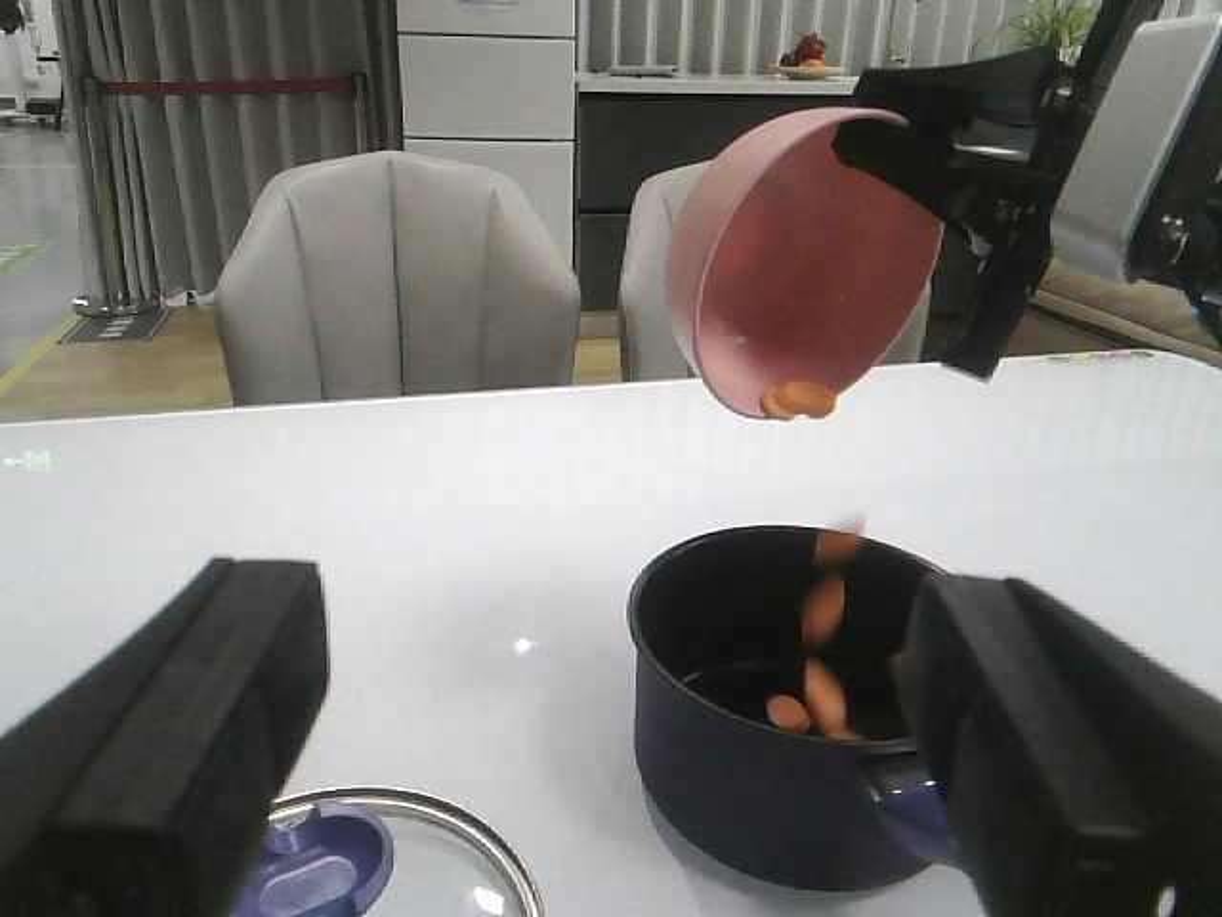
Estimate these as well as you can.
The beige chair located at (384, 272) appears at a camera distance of 135 centimeters.
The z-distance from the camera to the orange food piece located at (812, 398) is 40 centimeters.
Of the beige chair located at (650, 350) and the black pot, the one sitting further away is the beige chair.
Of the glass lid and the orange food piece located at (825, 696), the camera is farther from the orange food piece.
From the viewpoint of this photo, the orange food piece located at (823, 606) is 50 centimeters away.
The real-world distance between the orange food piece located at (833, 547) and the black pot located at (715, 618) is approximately 8 centimeters.
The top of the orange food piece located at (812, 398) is 19 centimeters above the table.
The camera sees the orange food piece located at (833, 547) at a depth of 48 centimeters.
